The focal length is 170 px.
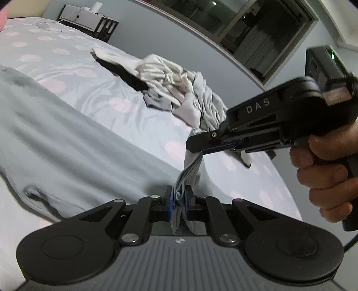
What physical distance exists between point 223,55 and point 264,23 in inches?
51.18

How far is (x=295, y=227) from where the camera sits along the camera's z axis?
0.191 feet

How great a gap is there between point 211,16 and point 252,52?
1.07m

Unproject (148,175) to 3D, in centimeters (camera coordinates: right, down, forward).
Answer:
(-5.1, 3.6, 25.6)

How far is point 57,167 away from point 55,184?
0.077 ft

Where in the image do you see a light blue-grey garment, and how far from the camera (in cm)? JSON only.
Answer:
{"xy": [67, 138], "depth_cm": 20.4}

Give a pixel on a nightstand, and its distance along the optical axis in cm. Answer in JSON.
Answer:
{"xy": [89, 22], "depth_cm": 87.6}

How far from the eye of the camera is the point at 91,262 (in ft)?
0.14

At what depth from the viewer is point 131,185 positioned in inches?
8.76

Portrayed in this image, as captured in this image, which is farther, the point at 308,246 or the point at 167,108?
the point at 167,108

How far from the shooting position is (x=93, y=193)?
18.0cm

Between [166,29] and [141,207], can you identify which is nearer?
[141,207]

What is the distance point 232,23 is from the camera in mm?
1324

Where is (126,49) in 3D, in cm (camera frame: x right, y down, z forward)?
(-53.6, -98.8, 134.6)

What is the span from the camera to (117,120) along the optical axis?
31.0 cm

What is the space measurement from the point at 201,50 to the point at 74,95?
147.9 cm

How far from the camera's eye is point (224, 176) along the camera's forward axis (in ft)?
1.36

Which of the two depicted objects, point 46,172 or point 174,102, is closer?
point 46,172

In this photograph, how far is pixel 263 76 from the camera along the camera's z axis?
1689 mm
